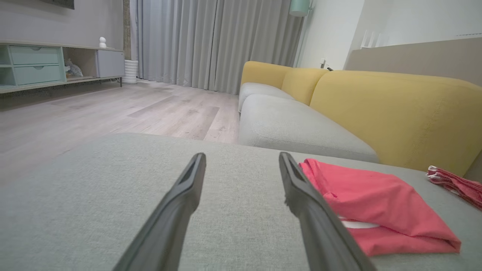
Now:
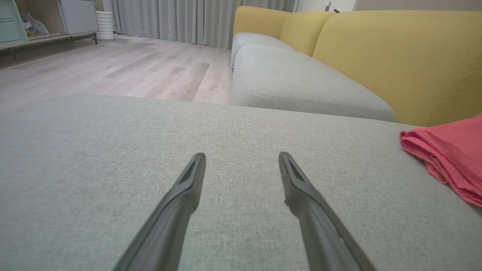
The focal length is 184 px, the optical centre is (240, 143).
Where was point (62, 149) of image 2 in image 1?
[139, 168]
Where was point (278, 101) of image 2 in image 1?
[278, 143]
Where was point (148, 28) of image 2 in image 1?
[166, 75]
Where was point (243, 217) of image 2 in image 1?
[252, 209]
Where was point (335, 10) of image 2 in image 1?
[328, 68]
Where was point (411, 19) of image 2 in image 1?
[386, 81]
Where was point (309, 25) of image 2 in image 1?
[307, 79]
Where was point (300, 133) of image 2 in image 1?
hidden
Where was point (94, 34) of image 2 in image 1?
[120, 78]
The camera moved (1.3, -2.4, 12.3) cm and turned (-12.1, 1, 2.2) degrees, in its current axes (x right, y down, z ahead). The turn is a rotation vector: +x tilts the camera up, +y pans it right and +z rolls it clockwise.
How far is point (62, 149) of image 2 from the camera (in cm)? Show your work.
Same point in image 1: (139, 168)
Lens distortion: too large to triangulate
Depth by eye: about 19.0 cm
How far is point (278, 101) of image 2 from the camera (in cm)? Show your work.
Same point in image 1: (278, 143)
Lens distortion: small
With the camera's turn undone = (278, 143) rotated by (12.1, -1, -2.2) degrees = (275, 102)
Parallax in x = 275 - 278 = -3 px, too small to triangulate
Depth by eye: about 55.8 cm
